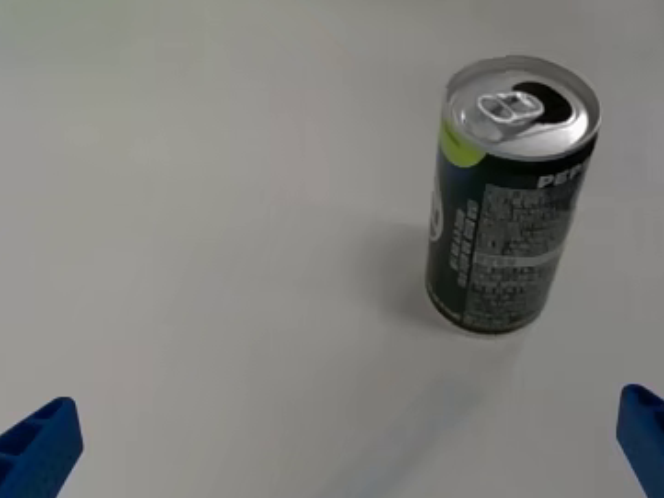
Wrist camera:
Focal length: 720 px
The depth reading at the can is 24 cm.
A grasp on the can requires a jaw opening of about 5 cm.
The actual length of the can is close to 11 cm.
